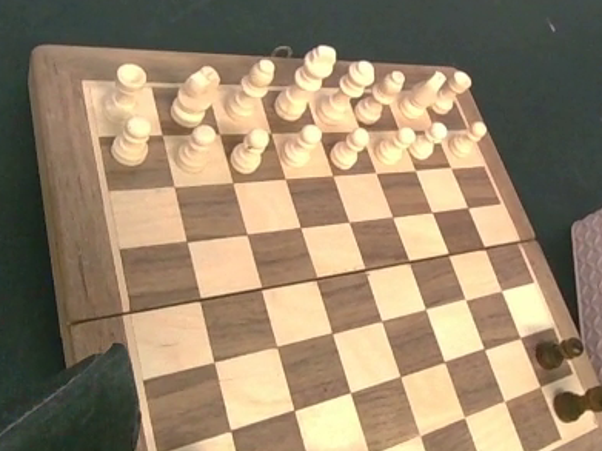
Operator: what is distance between the board at column 274, row 316 and the spot at column 20, row 314
1: 0.05 meters 2: 0.11 meters 3: 0.02 meters 4: 0.24 meters
Robot: 2: 0.11 meters
Operator: What's the 3D distance the spot at column 302, row 420 to the spot at column 54, row 130?
1: 0.18 meters 2: 0.34 meters 3: 0.67 meters
Robot: 1: 0.18 meters
Operator: Let me know the depth of the spot at column 54, row 130.
1: 1.22 meters 2: 0.29 meters 3: 0.60 meters
Robot: 2: 0.29 meters
Operator: Work out how far the board at column 274, row 316 is from the camera's viewpoint.
1: 0.43 meters 2: 0.30 meters
Robot: 2: 0.30 meters
Operator: What's the as-the-crow-flies distance from the spot at column 321, row 136 to the spot at column 131, row 354?
1: 0.23 meters 2: 0.38 meters 3: 0.14 meters
Robot: 3: 0.14 meters
